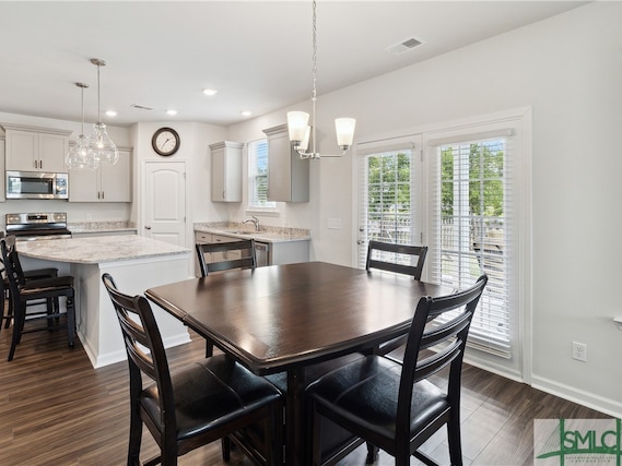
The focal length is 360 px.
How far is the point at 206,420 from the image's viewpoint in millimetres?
1314

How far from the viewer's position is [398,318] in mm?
1495

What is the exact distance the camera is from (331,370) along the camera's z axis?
175cm

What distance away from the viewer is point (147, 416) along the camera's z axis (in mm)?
1412

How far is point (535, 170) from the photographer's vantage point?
8.84 ft

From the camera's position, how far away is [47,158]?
5203 mm

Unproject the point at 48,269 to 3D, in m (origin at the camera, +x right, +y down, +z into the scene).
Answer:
(-2.80, 0.38, 3.69)

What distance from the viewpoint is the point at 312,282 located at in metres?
2.14

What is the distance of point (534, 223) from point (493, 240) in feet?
1.02

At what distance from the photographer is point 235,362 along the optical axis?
66.2 inches

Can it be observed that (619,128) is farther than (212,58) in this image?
No

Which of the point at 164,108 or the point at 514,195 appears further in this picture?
the point at 164,108

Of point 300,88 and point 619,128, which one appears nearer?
point 619,128

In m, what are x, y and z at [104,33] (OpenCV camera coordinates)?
(-1.65, -1.59, 2.78)

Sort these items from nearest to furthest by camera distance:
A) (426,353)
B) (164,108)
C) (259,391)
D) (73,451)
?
(259,391) < (73,451) < (426,353) < (164,108)

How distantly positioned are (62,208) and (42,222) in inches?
15.9

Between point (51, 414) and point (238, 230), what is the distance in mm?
3730

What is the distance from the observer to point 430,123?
10.8 ft

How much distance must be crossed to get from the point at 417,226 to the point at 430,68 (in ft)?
4.78

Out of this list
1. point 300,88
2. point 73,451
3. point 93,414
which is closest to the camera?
point 73,451

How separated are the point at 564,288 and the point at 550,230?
42cm

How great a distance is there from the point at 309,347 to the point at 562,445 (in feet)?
6.06

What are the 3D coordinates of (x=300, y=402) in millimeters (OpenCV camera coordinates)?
(-45, 667, 1404)
